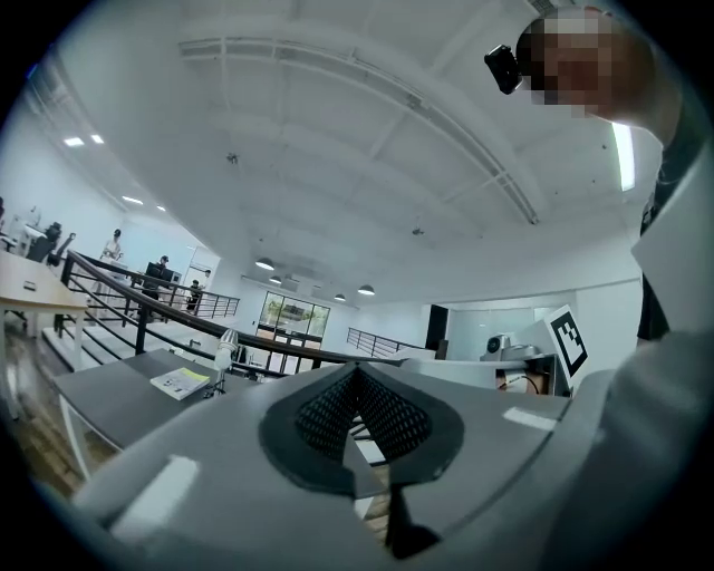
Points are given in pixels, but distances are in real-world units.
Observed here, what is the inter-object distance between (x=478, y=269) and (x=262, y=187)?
5.13 metres

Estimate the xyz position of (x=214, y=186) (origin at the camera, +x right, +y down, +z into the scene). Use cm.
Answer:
(-292.1, -197.2, 258.4)

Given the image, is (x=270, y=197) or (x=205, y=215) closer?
(x=205, y=215)

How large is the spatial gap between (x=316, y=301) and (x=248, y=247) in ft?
12.53

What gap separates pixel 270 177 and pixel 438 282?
4.66 metres

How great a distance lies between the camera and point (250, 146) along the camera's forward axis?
86.27 inches

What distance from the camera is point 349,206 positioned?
3.57m

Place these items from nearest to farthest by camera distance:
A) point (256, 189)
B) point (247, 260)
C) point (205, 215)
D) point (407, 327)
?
point (205, 215), point (256, 189), point (407, 327), point (247, 260)

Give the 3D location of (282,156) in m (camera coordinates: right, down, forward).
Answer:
(-1.309, -2.234, 2.446)

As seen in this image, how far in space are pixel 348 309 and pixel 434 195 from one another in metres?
6.26

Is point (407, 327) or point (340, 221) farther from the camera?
point (407, 327)

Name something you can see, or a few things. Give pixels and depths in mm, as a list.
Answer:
- lamp [222, 358]: 390 mm

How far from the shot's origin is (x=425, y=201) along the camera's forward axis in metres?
2.85

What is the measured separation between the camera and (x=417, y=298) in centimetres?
470.5

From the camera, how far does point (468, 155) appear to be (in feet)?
5.13

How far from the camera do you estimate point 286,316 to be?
7466 mm

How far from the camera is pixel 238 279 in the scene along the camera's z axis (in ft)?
20.87

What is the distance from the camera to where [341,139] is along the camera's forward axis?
2.03 metres
